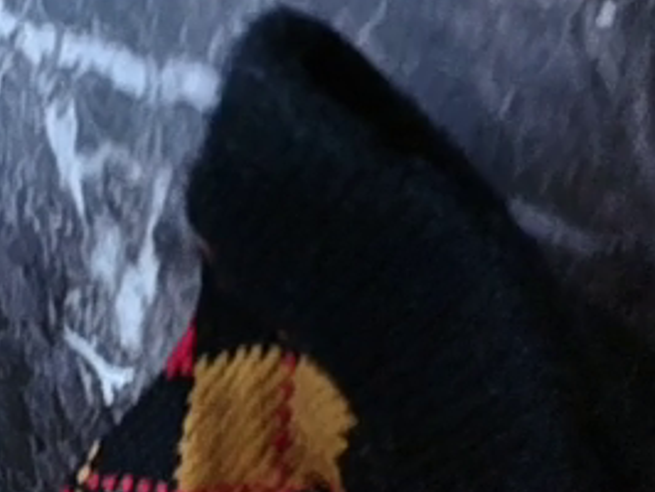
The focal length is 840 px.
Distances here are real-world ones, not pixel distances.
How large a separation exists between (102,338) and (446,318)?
64 millimetres

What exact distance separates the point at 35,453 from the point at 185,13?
8.3 centimetres

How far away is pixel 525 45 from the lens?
0.269ft

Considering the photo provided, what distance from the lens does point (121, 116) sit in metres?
0.12

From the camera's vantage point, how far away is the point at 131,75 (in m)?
0.12

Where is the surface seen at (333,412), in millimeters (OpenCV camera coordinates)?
(1, 19, 95)

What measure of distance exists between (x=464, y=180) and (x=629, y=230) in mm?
19

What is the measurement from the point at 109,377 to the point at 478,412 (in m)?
0.07

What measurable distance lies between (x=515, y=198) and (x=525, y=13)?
19mm

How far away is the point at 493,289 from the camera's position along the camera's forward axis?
0.08 metres

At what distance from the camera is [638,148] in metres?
0.08

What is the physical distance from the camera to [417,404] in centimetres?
8.8

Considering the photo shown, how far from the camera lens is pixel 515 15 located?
82 millimetres

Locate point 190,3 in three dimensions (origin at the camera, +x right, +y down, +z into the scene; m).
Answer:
(-0.019, -0.033, 0.112)

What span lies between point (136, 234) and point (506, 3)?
0.212ft

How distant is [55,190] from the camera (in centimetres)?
13.4

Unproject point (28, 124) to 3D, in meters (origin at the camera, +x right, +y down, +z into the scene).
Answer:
(-0.052, -0.021, 0.139)

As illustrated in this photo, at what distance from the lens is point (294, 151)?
0.09 meters
